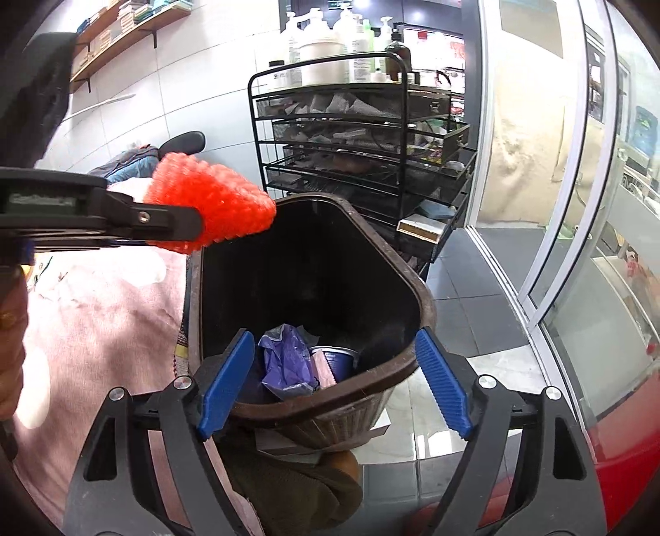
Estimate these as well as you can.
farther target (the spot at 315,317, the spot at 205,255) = the spot at 315,317
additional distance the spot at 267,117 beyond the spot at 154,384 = 48.3 cm
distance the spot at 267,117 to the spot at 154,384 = 69.3 cm
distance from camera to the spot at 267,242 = 38.6 cm
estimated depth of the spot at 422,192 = 48.2 cm
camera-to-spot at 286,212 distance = 37.2 cm
